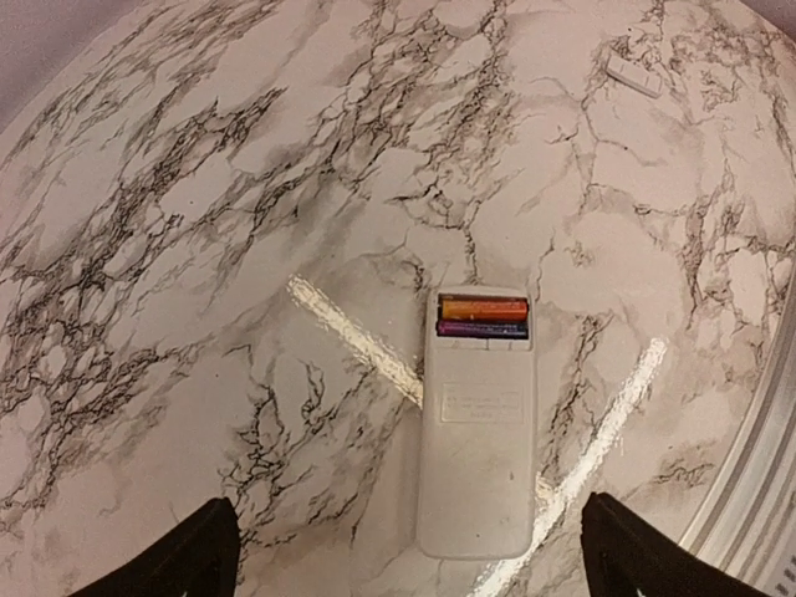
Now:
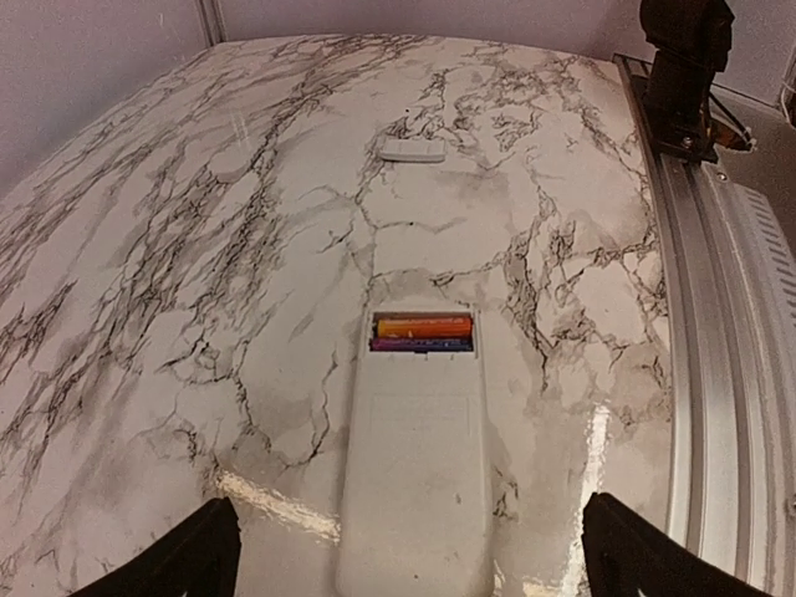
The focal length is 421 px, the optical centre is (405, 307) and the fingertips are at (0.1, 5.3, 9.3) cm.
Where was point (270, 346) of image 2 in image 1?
[500, 213]
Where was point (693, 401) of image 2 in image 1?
[771, 387]
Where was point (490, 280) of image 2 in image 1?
[675, 226]
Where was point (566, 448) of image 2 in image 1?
[687, 378]
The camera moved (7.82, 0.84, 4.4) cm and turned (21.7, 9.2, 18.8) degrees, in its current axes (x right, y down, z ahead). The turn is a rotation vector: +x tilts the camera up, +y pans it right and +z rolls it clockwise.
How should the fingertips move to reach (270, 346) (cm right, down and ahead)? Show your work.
Match in image 1: (500, 213)
Lens distortion: small
With the camera's turn undone = (500, 213) rotated by (-21.7, -9.2, -18.8) degrees = (422, 359)
Disparity in x = 422 - 270 = 152 px
Pixels from centre = 422 - 405 = 17 px
Depth = (focal length * move right - pixels from centre * move ahead) / disparity = (421 * 7.82 - 17 * 4.4) / 152 = (3292.22 - 74.8) / 152 = 3217.42 / 152 = 21.2 cm
Right of the camera ~ -7.1 cm
Down from the camera ~ 2.0 cm
From the fingertips = (right, down, depth) - fingertips = (-7.1, 2.0, 21.2) - (0.1, 5.3, 9.3) = (-7.2, -3.3, 11.9) cm
Is that point where the fingertips would close? no
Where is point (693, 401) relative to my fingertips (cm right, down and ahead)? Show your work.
Match in image 1: (771, 387)
Lens distortion: too large to triangulate
Depth ~ 16.9 cm
Right of the camera ~ 14.0 cm
Down from the camera ~ 4.5 cm
From the fingertips = (right, down, depth) - fingertips = (14.0, 4.5, 16.9) - (0.1, 5.3, 9.3) = (13.9, -0.8, 7.6) cm
Is that point where the fingertips would close? no
